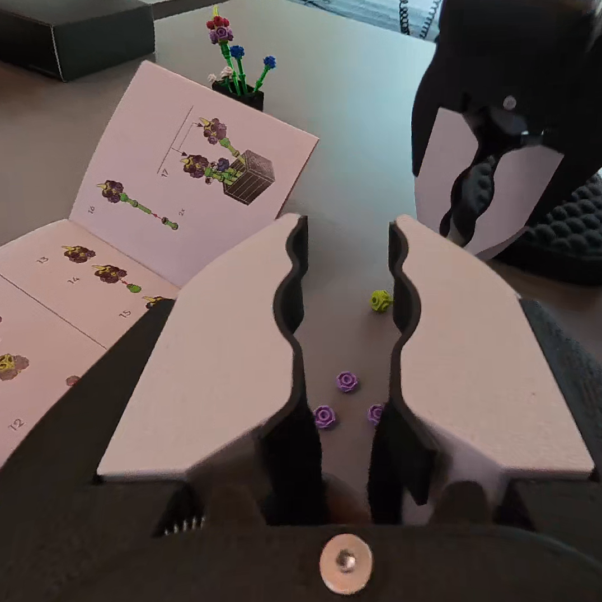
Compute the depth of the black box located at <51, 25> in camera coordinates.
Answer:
362 mm
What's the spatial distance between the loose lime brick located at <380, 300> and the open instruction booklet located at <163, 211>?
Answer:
126 mm
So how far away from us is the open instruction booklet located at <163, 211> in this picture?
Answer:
245 mm
